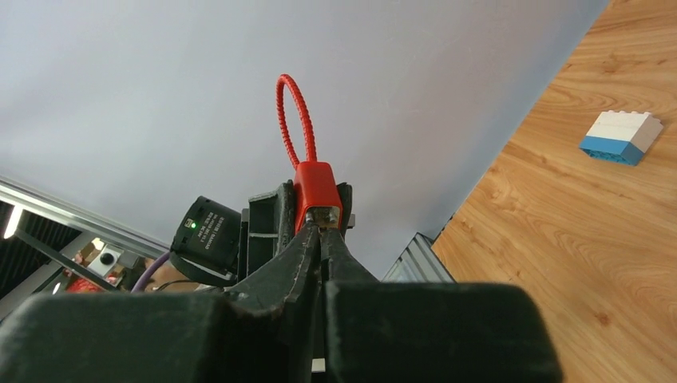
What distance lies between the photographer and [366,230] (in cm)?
78.2

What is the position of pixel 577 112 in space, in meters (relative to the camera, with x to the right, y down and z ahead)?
(0.394, -0.125, 0.552)

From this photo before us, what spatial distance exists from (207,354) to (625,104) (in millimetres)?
635

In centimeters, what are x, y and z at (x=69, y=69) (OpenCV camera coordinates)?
(-46.9, -21.2, 59.9)

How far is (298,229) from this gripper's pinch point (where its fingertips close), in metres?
0.012

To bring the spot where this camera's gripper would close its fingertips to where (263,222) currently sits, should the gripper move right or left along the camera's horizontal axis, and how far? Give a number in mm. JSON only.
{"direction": "left", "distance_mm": 38}

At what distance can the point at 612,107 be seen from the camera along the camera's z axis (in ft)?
1.640

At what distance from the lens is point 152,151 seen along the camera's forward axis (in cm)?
66.6

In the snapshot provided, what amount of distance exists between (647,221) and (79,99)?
881mm

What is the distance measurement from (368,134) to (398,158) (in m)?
0.085

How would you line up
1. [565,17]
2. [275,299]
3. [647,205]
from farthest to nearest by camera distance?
[565,17]
[647,205]
[275,299]

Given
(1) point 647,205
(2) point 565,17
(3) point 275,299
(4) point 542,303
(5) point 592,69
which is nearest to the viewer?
(3) point 275,299

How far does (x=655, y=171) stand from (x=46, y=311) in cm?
56.0

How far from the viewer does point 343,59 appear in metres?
0.646

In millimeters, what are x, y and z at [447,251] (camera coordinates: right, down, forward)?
(223, 123, 677)

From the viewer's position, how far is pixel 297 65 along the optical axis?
0.640 m

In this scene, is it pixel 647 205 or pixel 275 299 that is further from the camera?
pixel 647 205

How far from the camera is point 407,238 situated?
80.1cm

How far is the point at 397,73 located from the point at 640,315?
0.514m

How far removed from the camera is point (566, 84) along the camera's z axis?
603 mm

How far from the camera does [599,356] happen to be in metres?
0.372

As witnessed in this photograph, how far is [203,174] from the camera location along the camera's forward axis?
693 mm

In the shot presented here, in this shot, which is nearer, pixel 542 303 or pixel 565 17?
pixel 542 303

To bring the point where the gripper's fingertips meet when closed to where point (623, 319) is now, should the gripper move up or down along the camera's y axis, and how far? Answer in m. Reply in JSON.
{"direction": "down", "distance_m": 0.123}

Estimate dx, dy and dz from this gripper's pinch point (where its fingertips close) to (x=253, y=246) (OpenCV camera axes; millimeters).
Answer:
(-45, 17, 65)

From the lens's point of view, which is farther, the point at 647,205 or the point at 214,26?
the point at 214,26

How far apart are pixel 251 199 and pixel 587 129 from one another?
543 millimetres
